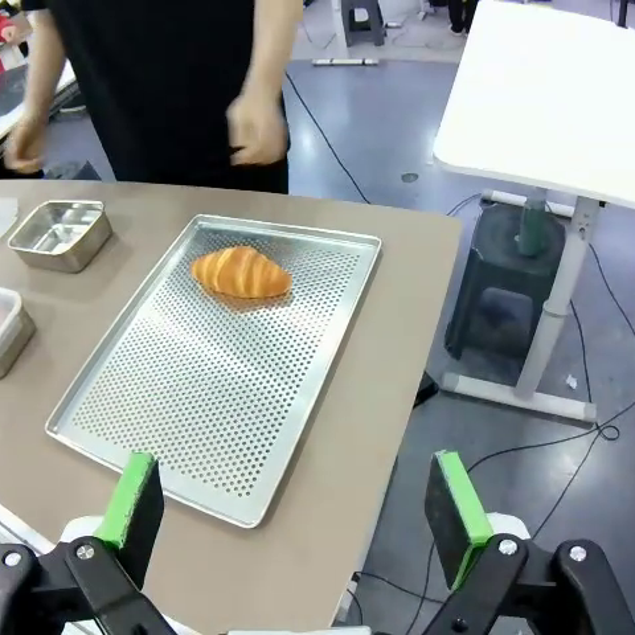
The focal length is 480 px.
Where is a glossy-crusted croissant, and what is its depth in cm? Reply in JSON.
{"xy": [242, 274], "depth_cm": 59.2}
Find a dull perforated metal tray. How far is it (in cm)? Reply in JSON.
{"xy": [214, 398], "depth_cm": 53.3}
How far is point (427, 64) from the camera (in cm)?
298.4
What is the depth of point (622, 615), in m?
0.06
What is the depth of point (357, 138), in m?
2.44
